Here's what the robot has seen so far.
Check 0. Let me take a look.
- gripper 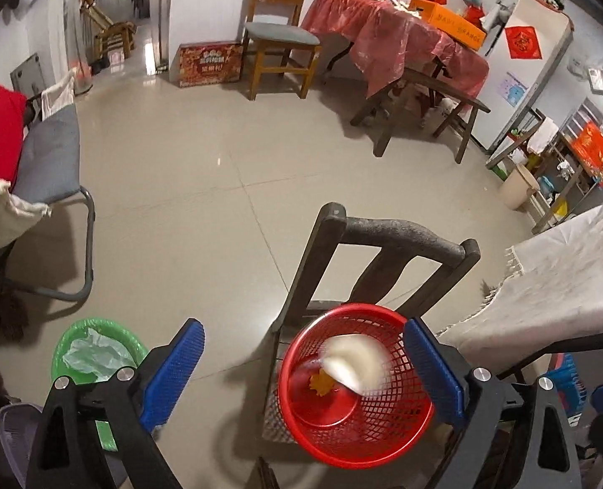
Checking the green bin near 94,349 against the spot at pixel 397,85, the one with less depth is the green bin near 94,349.
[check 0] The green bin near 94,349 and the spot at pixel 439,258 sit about 624 mm from each other.
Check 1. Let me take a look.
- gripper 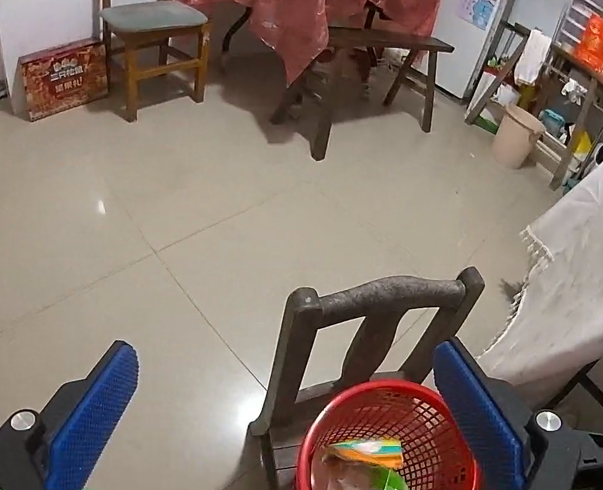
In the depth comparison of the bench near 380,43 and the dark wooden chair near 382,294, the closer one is the dark wooden chair.
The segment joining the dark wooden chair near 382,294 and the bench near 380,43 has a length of 1286 mm.
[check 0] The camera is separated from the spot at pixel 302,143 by 1183 mm.
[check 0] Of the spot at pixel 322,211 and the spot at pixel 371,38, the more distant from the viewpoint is the spot at pixel 371,38.
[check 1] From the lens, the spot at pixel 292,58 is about 1173 mm away.
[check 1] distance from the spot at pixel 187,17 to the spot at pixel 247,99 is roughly 528 mm
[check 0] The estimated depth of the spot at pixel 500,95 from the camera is 1487 mm.
